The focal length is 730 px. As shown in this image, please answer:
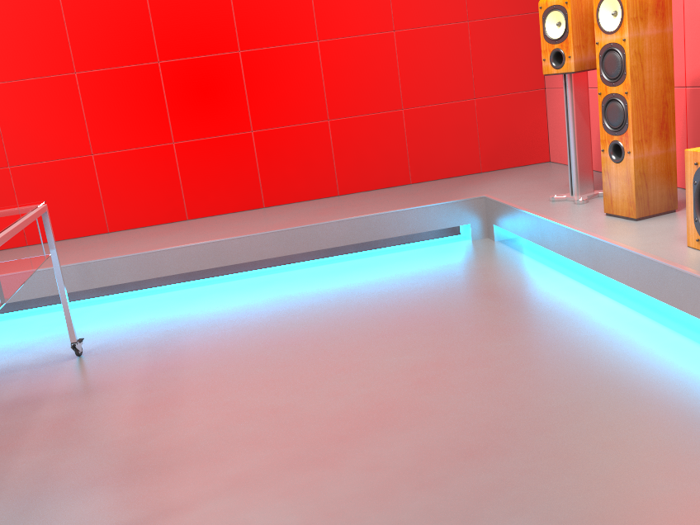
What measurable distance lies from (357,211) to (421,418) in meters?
2.15

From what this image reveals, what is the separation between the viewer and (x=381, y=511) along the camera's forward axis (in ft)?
5.87

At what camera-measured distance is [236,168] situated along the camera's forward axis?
4.68 m

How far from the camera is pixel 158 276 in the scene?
394 centimetres

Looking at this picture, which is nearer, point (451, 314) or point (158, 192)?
point (451, 314)

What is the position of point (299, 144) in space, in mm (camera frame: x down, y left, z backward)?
(-768, 329, -4720)

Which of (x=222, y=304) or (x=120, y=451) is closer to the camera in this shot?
(x=120, y=451)

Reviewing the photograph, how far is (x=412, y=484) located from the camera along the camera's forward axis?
6.18 ft

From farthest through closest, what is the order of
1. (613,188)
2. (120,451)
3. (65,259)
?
(65,259), (613,188), (120,451)

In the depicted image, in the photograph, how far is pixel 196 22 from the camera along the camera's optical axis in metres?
4.43

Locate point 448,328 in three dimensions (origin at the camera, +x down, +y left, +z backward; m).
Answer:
(0.26, -0.39, -2.92)

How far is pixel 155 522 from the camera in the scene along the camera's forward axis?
73.2 inches

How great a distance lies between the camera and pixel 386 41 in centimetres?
468

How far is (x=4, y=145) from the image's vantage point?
172 inches

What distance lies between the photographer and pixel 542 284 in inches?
130

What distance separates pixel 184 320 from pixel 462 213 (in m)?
1.70

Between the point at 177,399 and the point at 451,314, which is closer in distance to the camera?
the point at 177,399

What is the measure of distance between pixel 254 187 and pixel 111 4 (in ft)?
4.58

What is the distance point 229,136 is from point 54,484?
2896 millimetres

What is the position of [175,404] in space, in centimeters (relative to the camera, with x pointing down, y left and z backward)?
(49, 61, -254)

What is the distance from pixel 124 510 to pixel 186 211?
2.96 meters

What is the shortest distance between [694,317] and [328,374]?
136 cm

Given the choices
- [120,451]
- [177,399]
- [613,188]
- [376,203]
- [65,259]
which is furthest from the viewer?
[376,203]
